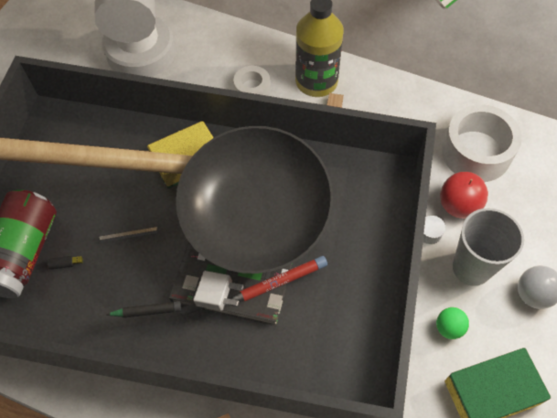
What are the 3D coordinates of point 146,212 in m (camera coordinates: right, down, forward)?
(-0.181, 0.005, 0.871)

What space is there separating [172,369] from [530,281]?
0.443 meters

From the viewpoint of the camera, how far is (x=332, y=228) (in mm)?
855

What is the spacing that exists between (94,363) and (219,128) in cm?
39.0

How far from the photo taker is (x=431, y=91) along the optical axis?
970 mm

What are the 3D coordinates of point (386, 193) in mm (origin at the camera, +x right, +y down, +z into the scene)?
(151, -22, 880)

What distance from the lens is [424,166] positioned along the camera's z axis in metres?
0.816

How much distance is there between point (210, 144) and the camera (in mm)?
810

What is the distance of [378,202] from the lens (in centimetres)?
87.3

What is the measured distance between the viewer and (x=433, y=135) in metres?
0.839

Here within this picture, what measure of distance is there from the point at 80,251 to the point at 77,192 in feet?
0.307

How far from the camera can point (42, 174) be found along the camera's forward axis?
2.965 feet

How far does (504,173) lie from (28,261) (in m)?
0.653

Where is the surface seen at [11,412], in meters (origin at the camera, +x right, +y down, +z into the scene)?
(-0.672, 0.511, 1.585)

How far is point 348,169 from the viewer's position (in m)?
0.900

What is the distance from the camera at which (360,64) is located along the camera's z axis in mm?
999
